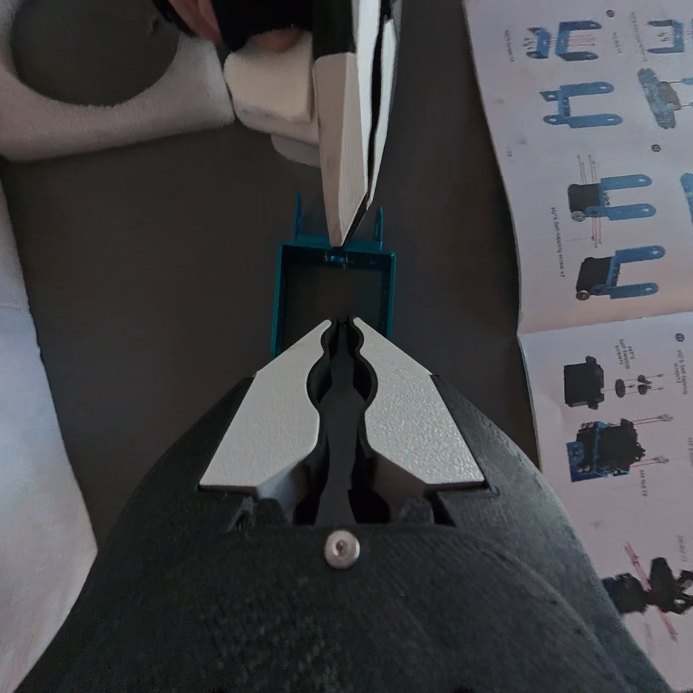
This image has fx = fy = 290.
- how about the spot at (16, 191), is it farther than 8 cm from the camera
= yes
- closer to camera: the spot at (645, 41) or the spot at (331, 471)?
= spot at (331, 471)
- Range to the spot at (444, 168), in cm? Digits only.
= 17.0
